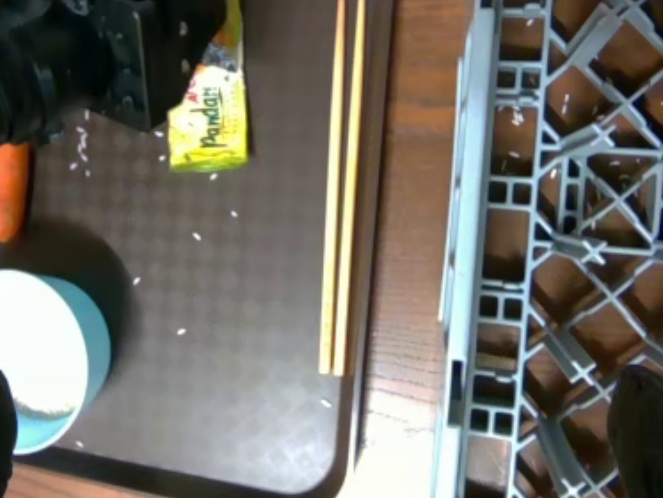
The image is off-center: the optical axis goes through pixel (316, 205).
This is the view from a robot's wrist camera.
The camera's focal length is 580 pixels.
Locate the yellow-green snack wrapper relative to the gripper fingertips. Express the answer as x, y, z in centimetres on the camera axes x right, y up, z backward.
(-6.9, 9.2, -27.8)
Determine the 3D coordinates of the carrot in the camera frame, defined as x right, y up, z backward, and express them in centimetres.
(-21.8, 3.0, -40.6)
